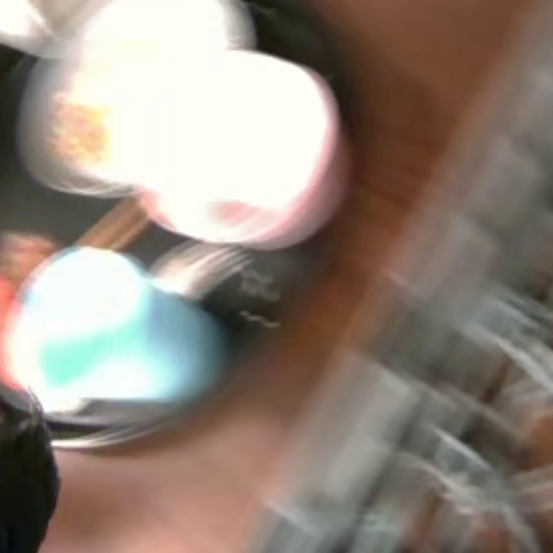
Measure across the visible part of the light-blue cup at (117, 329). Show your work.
Physical size ≈ 8.0 cm
Endpoints: (112, 254), (122, 401)
Size in the image = sqrt((122 - 112)^2 + (401 - 254)^2) = 147 px
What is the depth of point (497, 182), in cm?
28.9
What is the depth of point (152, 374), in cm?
34.7
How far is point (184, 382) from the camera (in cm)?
37.1
